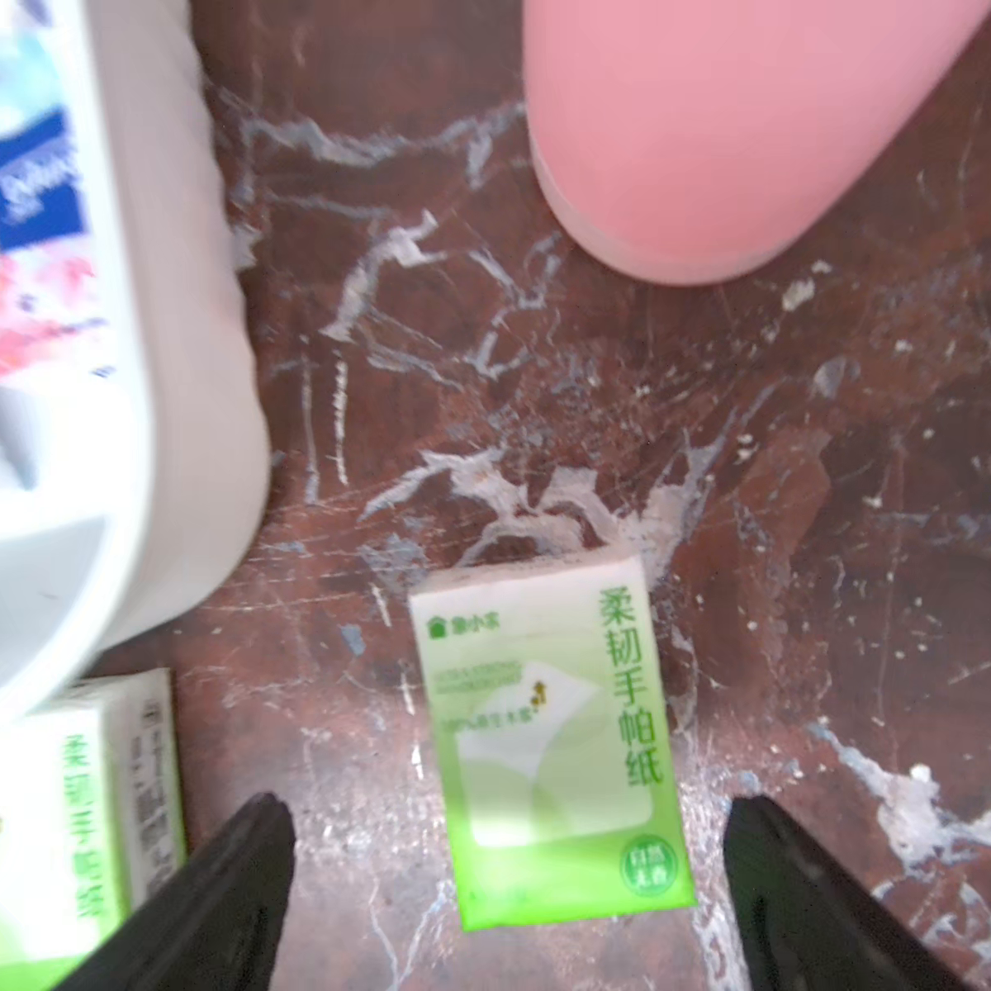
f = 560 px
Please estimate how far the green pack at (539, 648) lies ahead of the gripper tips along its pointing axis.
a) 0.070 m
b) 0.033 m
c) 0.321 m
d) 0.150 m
b) 0.033 m
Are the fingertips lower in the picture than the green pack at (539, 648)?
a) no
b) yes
b) yes
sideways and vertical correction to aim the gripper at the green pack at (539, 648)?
0.006 m to the right and 0.006 m up
